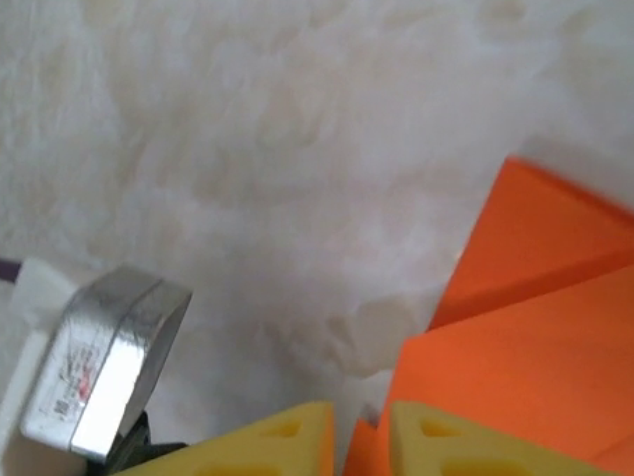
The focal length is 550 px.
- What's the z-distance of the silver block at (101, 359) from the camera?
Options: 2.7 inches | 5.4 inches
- 5.4 inches
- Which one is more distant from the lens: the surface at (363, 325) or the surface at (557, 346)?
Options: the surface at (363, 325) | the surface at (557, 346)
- the surface at (363, 325)
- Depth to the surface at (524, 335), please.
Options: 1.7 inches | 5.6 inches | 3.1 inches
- 5.6 inches
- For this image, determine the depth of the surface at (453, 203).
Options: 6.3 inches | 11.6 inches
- 6.3 inches
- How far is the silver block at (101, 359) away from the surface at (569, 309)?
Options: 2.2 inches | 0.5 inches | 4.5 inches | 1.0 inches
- 4.5 inches
